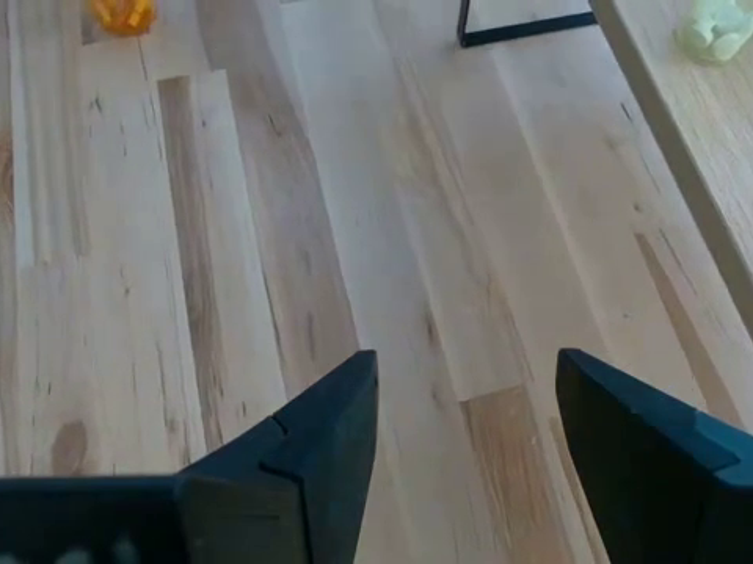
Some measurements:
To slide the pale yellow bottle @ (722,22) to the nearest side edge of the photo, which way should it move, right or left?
right
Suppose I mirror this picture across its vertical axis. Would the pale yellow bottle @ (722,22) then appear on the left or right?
left
